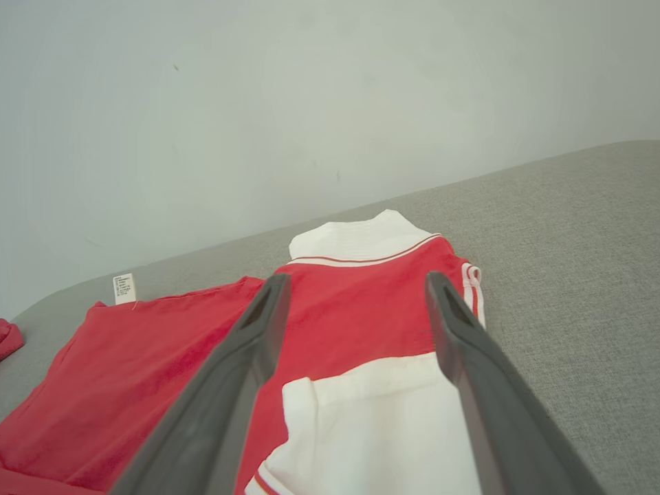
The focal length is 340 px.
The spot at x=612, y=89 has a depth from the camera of 43.4 centimeters.
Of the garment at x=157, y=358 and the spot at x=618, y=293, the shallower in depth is the spot at x=618, y=293.
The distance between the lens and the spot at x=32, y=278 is 83.0 centimeters.
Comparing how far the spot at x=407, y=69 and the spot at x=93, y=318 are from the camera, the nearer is the spot at x=93, y=318.
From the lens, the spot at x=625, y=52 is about 40.7 centimeters away.
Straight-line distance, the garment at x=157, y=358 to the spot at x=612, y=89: 65.1 centimeters.
